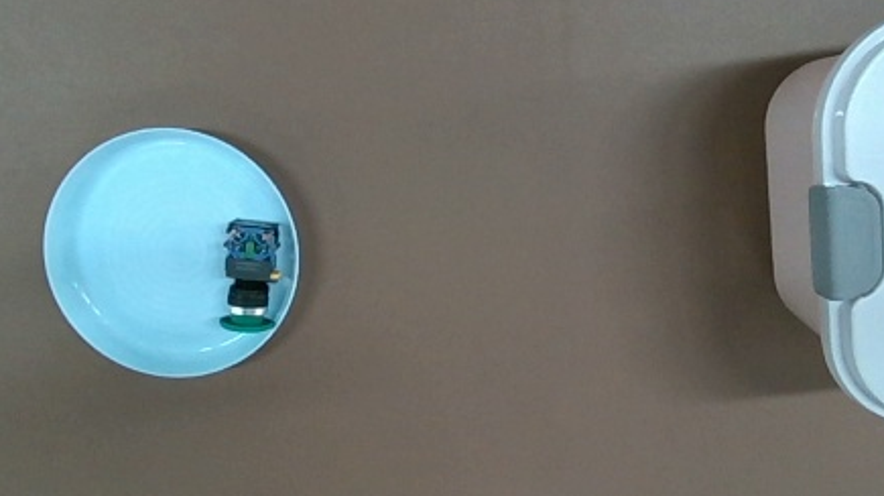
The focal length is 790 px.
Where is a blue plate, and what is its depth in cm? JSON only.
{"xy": [141, 212], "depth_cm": 57.9}
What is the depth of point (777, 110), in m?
0.535
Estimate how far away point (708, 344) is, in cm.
60.0
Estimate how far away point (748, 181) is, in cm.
57.9
